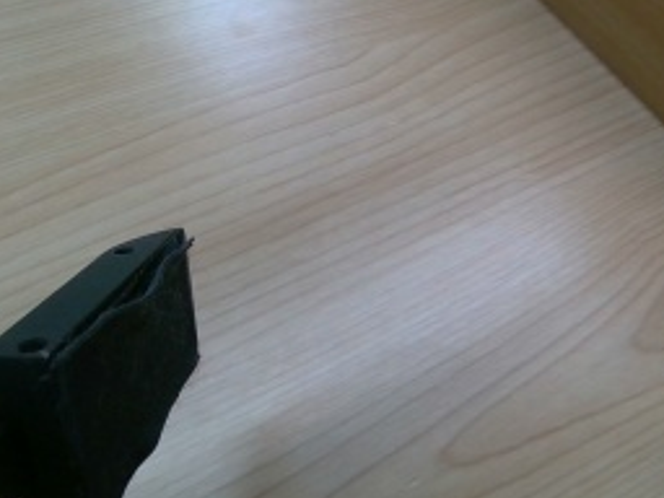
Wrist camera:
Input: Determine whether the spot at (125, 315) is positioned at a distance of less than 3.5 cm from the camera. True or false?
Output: False.
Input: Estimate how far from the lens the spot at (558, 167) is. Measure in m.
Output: Roughly 0.171 m.
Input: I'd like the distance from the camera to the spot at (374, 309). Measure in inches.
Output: Roughly 5.9 in.
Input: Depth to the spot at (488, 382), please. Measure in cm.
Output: Roughly 13.9 cm.
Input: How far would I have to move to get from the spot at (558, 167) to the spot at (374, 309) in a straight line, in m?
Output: Roughly 0.076 m.
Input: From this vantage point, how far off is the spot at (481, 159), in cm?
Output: Roughly 17.4 cm.
